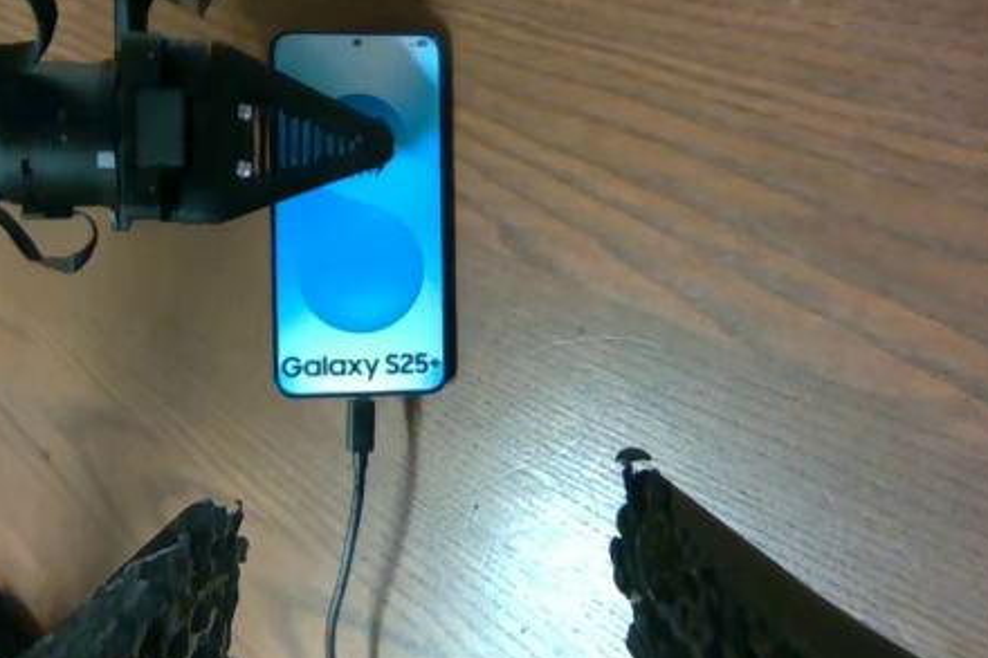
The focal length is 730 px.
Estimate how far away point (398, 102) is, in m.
0.314
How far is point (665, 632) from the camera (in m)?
0.083
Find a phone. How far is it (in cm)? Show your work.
Location: (360, 230)
Opposite edges: (359, 33), (365, 395)
Apparent size = √((365 − 359)² + (395 − 33)²) = 362 px
True size ≈ 15.9 cm
Distance = focal length × true size ÷ apparent size = 730 × 15.9 ÷ 362 = 32.1 cm
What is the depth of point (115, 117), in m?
0.255
